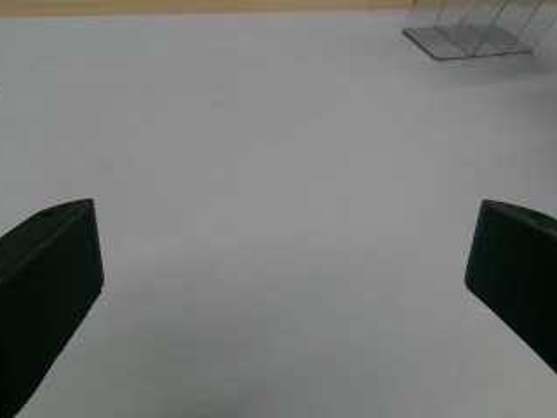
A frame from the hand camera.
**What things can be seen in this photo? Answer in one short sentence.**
A mostly bare white surface, two dark gripper fingers, part of a clear container with a grey base, and a light brown strip along the top edge.

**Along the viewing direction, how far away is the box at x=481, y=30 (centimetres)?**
34.2 centimeters.

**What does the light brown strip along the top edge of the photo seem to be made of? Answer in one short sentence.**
It looks like it is made of wood.

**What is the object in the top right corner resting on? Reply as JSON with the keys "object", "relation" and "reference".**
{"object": "clear container", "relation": "on", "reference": "white surface"}

